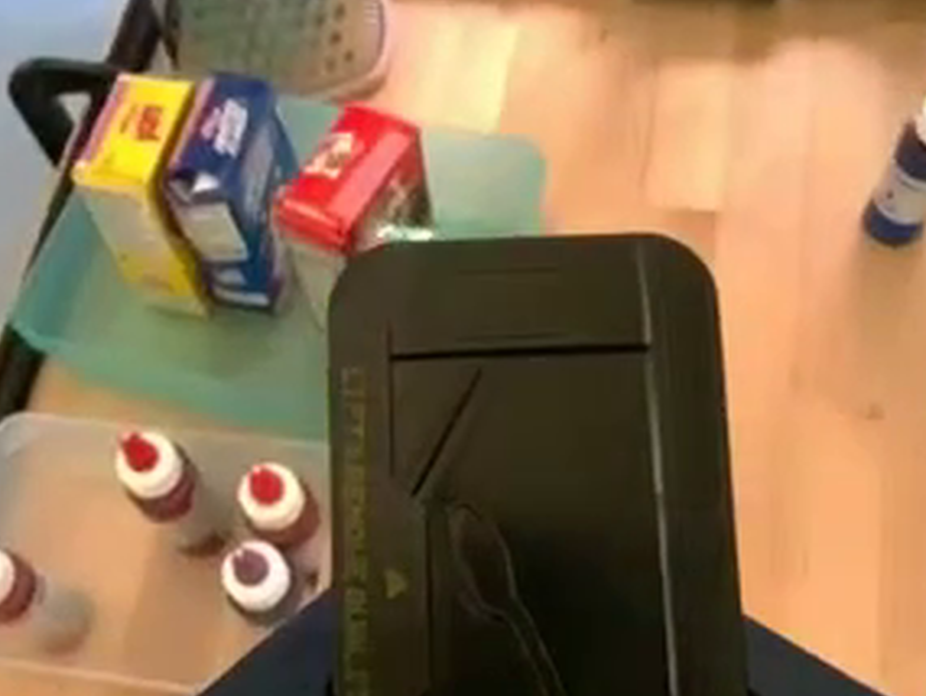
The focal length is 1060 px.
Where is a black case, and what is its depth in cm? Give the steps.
Location: (544, 681)
Opposite edges: (341, 623), (737, 621)
Span in the image = √((737 − 341)² + (623 − 621)²) = 396 px
Real span ≈ 3.0 cm
Depth = focal length × real span ÷ span in the image = 1060 × 3.0 ÷ 396 = 8.0 cm
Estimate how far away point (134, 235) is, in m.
0.555
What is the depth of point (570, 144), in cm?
65.1
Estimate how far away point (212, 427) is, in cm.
59.6
